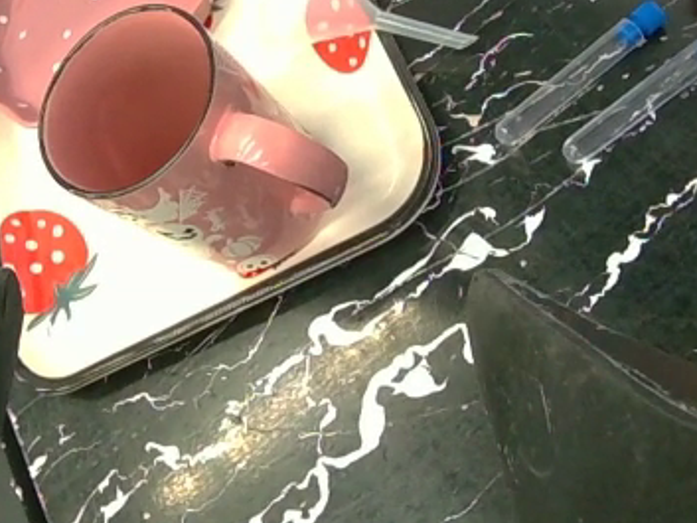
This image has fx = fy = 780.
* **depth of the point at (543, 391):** 5 inches.
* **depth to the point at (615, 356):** 4 inches.
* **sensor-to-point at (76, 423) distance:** 16 inches.
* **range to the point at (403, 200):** 14 inches.
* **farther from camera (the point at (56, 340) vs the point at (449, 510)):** The point at (56, 340).
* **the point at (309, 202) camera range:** 14 inches.
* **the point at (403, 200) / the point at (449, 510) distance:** 5 inches.
